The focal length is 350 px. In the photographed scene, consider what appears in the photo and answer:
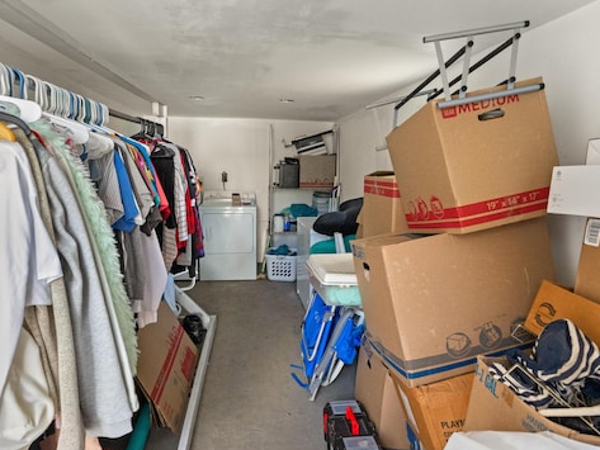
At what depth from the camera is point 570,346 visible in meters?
0.99

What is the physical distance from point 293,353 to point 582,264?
6.39ft

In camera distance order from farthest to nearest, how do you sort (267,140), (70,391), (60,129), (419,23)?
(267,140), (419,23), (60,129), (70,391)

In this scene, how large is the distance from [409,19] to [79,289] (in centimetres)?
154

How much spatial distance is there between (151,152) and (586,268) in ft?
6.32

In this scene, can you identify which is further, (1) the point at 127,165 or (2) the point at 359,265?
(2) the point at 359,265

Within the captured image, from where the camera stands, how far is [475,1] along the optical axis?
1.30 metres

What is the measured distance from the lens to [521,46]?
1633mm

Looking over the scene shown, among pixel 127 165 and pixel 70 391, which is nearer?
pixel 70 391

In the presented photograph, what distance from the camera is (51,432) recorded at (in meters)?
0.91

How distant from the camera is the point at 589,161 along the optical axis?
1.08m

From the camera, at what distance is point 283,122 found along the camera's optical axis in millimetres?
4736

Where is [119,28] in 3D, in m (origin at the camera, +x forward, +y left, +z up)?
(1.53, 0.81, 0.88)

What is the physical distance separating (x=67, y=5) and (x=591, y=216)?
1.90 m

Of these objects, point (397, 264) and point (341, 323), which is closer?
point (397, 264)

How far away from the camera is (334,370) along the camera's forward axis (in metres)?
2.22

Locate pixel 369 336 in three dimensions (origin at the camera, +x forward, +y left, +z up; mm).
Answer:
(1598, -310, -500)

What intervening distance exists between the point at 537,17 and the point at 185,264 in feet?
6.76

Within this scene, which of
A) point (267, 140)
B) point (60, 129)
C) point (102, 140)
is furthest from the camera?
point (267, 140)

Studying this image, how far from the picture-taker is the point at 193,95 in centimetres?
306

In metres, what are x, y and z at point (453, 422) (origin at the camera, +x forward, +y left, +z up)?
(1.26, -0.53, -0.69)

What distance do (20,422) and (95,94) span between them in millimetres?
2960

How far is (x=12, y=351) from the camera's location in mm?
687
